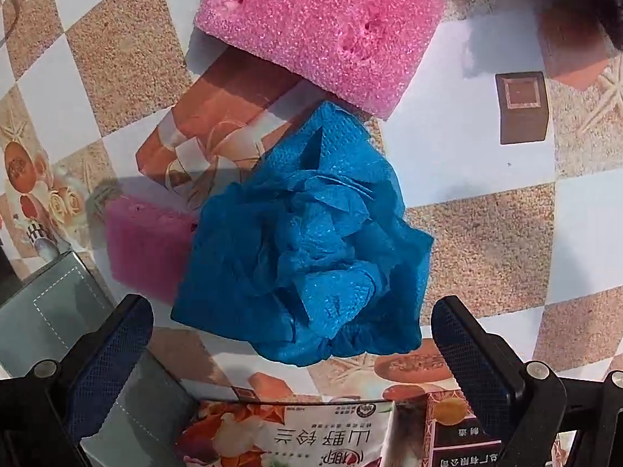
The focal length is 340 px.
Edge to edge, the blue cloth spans 76 millimeters.
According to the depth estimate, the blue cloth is 98 millimeters from the camera.
